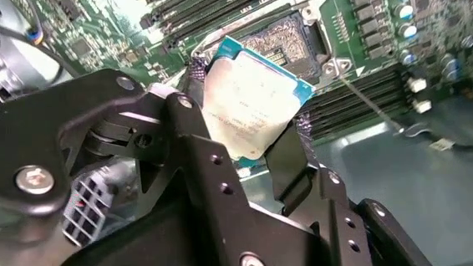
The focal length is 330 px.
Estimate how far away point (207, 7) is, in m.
0.22
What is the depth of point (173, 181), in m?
0.09
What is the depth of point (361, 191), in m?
0.24
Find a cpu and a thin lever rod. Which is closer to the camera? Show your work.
Cpu: at (251, 104), depth ≈ 14.4 cm
Thin lever rod: at (365, 98), depth ≈ 25.8 cm
Compare the depths: 14.4 < 25.8
Closer to the camera: cpu
